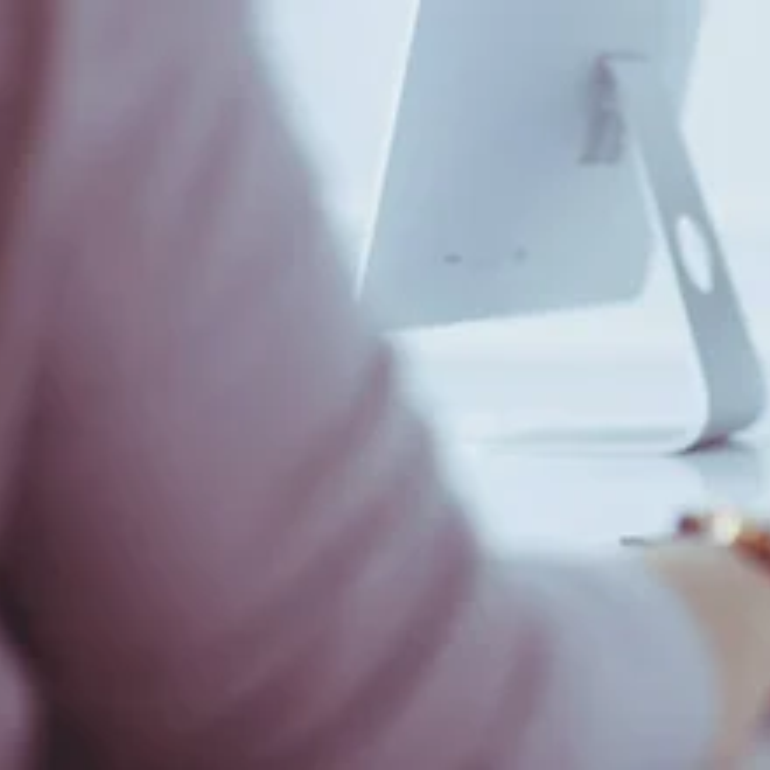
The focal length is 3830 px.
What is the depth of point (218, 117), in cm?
147.2
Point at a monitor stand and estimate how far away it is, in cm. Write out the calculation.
Location: (691, 264)
Endpoints: (635, 57), (698, 446)
Span in pixels = sqrt((698 - 635)^2 + (446 - 57)^2) = 394 px
Actual span: about 29.3 cm
Distance = focal length * actual span / span in pixels = 3830 * 29.3 / 394 = 284.8 cm
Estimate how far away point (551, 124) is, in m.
2.725
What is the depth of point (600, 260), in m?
2.886
